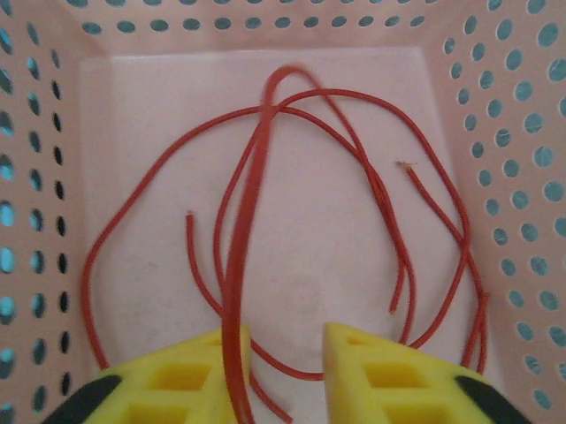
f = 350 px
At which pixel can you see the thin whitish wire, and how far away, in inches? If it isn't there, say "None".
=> None
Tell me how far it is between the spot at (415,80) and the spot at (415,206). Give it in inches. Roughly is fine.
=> 3
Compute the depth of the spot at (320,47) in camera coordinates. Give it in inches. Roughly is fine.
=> 8
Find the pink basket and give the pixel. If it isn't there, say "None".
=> (35,176)
